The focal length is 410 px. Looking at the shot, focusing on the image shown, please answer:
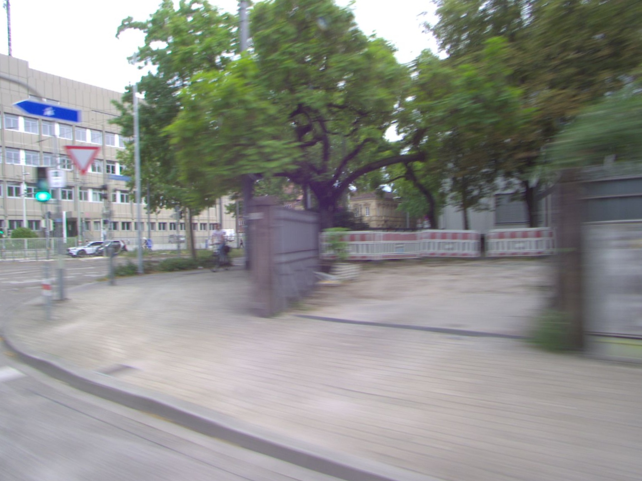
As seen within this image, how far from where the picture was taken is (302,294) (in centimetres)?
813

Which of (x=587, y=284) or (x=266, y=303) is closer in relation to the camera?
(x=587, y=284)

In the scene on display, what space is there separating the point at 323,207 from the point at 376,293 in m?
9.29

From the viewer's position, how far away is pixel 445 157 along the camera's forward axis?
69.4ft

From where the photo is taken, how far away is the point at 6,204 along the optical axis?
54.9 meters

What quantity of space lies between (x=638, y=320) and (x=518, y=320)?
2.24 metres

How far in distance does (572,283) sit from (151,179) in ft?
129

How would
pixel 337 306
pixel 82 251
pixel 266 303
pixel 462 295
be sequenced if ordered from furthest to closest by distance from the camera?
pixel 82 251, pixel 462 295, pixel 337 306, pixel 266 303

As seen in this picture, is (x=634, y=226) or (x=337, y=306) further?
(x=337, y=306)

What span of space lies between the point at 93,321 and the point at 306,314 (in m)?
3.75

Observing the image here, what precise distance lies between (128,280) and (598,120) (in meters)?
13.6

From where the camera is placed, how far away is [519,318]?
20.8 feet

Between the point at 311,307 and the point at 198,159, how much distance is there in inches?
213

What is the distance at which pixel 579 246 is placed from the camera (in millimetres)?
4633

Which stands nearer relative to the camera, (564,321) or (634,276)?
(634,276)

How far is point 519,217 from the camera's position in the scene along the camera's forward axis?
3276cm

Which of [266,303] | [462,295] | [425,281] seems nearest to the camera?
[266,303]

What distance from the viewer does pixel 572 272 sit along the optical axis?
4.68m

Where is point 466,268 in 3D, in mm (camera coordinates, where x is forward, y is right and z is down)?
(11944, 4136, 760)

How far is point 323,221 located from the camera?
703 inches

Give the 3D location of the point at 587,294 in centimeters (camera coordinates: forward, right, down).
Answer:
(463, 288, 56)

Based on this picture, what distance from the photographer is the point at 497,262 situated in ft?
44.8

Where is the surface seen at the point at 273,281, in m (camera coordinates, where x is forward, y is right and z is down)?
(6.68, -0.79, 0.64)
